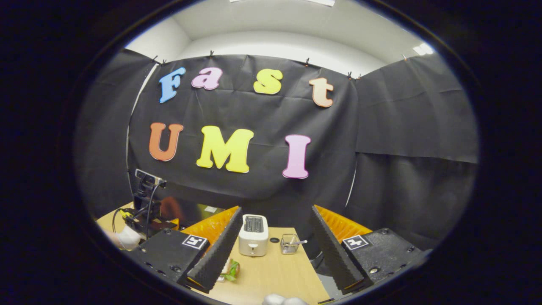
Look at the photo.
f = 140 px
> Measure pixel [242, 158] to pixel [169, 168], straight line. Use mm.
552 millimetres.
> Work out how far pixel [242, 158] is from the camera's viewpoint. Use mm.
813 millimetres.
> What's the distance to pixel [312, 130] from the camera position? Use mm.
840 millimetres.
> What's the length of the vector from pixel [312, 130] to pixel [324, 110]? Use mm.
206 millimetres.
